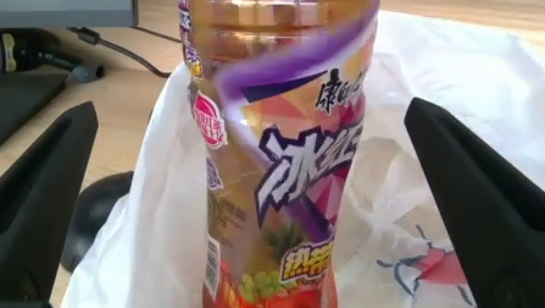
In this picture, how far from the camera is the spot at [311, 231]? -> 15.4cm
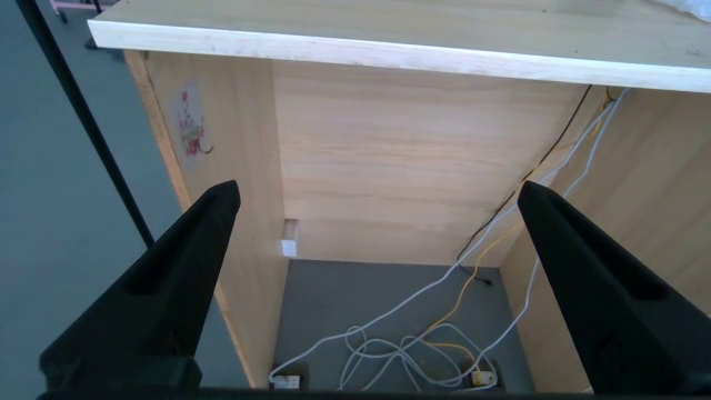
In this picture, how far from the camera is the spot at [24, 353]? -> 94.7cm
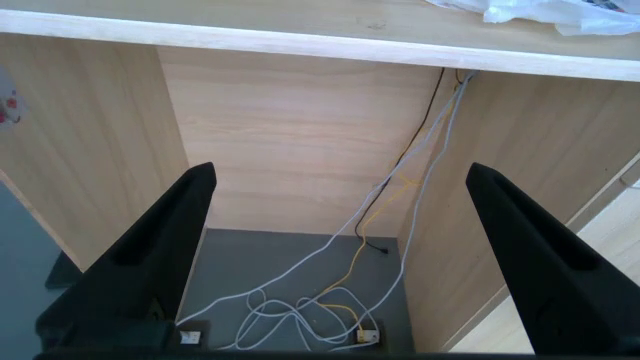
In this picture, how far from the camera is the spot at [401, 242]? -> 124.1cm
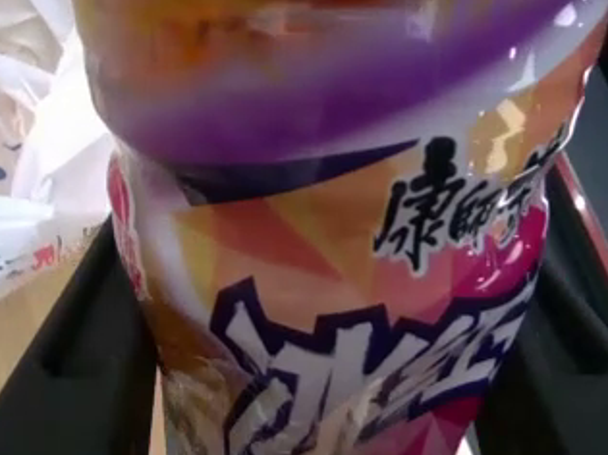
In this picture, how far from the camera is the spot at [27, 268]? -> 26.8cm
